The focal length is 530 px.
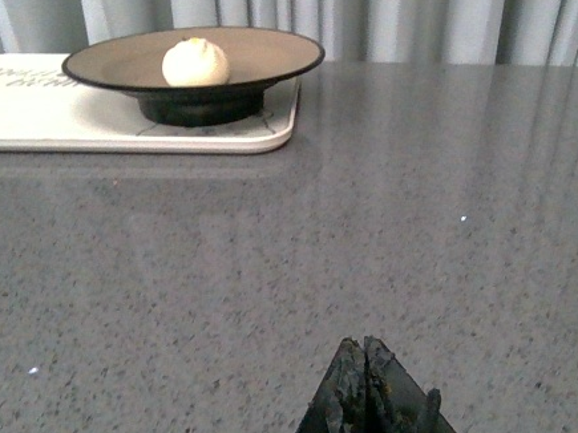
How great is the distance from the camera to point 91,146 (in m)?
0.412

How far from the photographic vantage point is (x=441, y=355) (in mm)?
218

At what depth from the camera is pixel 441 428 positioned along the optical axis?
0.239ft

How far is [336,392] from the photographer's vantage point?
8.0 cm

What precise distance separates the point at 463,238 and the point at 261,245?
0.115 m

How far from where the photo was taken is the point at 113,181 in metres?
0.374

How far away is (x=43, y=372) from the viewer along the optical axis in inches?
8.42

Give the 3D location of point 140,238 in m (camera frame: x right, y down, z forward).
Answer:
(-0.085, 0.013, 0.305)

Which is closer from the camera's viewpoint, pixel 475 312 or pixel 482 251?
pixel 475 312

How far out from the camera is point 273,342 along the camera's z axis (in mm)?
227

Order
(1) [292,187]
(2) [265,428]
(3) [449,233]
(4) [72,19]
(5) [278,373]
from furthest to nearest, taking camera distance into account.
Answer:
1. (4) [72,19]
2. (1) [292,187]
3. (3) [449,233]
4. (5) [278,373]
5. (2) [265,428]

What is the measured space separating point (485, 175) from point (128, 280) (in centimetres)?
25.1

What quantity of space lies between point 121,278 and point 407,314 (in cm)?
14.3

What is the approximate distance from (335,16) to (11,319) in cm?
52.3

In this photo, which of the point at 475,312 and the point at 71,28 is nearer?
the point at 475,312

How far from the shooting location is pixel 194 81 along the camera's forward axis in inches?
17.59

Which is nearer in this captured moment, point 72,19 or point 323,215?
point 323,215

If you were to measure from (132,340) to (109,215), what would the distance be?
0.122 m

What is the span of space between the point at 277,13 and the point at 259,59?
160mm

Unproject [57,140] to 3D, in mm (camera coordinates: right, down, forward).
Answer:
(-177, -58, 412)

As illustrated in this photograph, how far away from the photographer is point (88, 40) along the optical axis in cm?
69.8

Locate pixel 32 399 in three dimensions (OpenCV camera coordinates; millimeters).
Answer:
(-98, 70, 202)

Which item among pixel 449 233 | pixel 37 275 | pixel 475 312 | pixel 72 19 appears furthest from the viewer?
pixel 72 19
